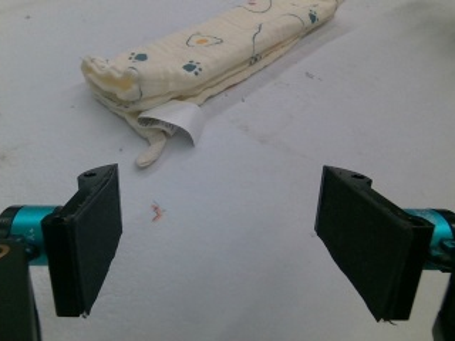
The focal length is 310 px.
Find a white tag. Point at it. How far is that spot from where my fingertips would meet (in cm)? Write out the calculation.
Where the fingertips would meet: pixel (215, 191), depth ≈ 11.4 cm
White tag: pixel (177, 114), depth ≈ 20.4 cm
Forward = object depth − fingertip depth = 20.4 − 11.4 = 9.0 cm
Right of the fingertips ≈ -1.8 cm
Down from the fingertips ≈ -4.5 cm
Straight-line distance = √(forward² + right² + down²) = √(9.0² + (-1.8)² + (-4.5)²) = 10.2 cm
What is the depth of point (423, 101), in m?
0.26
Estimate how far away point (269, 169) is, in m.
0.20
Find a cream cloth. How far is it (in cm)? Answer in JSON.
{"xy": [185, 67], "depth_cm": 22.2}
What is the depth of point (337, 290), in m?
0.15
